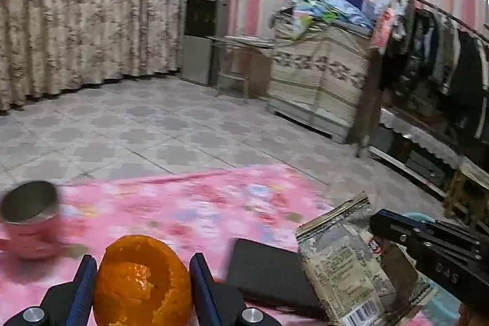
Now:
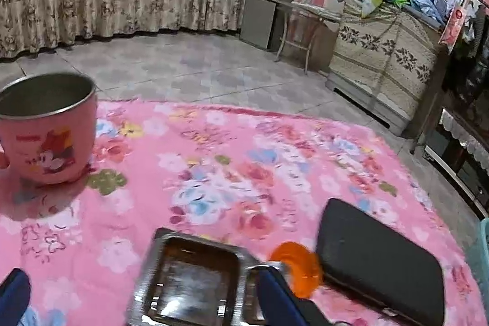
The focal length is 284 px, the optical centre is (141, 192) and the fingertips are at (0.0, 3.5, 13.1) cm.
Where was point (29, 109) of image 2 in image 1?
[22, 213]
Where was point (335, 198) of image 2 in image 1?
[237, 238]
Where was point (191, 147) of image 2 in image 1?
[130, 218]
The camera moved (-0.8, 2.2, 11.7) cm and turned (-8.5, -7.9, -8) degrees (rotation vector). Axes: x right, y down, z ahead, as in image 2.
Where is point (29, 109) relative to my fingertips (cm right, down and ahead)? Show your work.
Match in image 1: (22, 213)
Lens distortion: too large to triangulate
Depth ≈ 20.9 cm
Right of the camera ≈ -9.0 cm
Down from the camera ≈ -6.7 cm
Offset = (right, down, depth) − fingertips = (-9.0, -6.7, 20.9) − (0.0, 3.5, 13.1) = (-9.0, -10.2, 7.8) cm
Between the fingers? no
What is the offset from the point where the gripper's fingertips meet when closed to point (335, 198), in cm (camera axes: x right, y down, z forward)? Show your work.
Match in image 1: (237, 238)
Lens distortion: too large to triangulate
Depth ≈ 19.7 cm
Right of the camera ≈ 16.2 cm
Down from the camera ≈ 0.5 cm
Offset = (right, down, depth) − fingertips = (16.2, 0.5, 19.7) − (0.0, 3.5, 13.1) = (16.2, -3.0, 6.6) cm
Between the fingers? no
